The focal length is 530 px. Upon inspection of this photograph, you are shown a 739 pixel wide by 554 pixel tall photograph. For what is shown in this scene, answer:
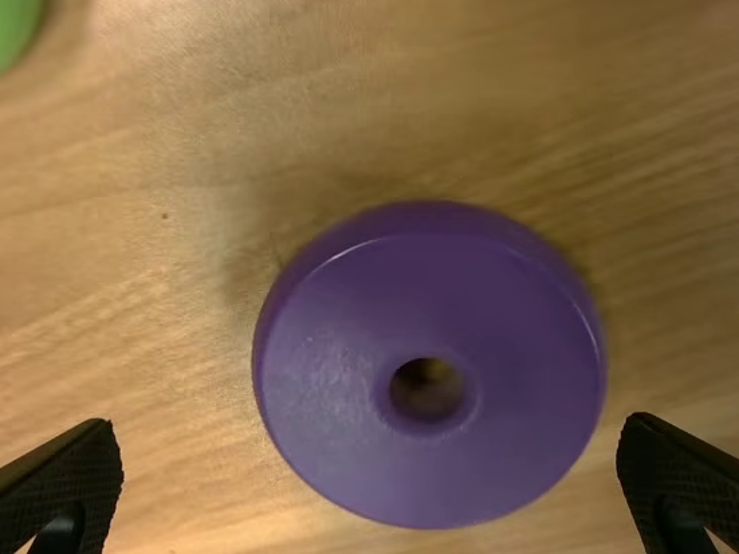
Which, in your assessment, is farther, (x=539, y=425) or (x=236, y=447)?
(x=236, y=447)

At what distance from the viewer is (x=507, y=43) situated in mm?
105

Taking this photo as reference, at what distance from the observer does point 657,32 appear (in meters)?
0.10

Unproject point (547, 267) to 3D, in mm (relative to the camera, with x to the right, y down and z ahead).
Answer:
(35, -2, 103)

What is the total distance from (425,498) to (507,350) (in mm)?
41

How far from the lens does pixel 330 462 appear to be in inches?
4.68

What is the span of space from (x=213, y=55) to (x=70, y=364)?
89 millimetres

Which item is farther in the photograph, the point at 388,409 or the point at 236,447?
the point at 236,447

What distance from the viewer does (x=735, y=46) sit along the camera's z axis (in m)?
0.10

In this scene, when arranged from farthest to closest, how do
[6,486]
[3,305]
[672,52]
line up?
[3,305] → [672,52] → [6,486]

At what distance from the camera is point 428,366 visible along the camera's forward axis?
0.407 ft

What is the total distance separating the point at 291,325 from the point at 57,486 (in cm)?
5.2

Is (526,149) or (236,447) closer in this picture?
(526,149)

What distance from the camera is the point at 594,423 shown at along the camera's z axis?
11.3 centimetres

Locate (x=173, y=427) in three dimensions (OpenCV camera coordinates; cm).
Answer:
(-5.3, 4.1, 14.3)

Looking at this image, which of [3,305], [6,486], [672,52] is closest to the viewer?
[6,486]

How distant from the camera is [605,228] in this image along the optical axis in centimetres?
11.7

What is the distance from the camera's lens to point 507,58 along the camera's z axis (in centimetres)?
10.5

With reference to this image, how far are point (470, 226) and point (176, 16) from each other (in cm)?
7.5

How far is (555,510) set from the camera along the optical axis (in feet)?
0.47

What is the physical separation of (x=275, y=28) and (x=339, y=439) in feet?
0.29

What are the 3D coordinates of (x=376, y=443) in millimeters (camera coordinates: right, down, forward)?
(1, 37, 117)

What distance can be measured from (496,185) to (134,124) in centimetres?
8.2
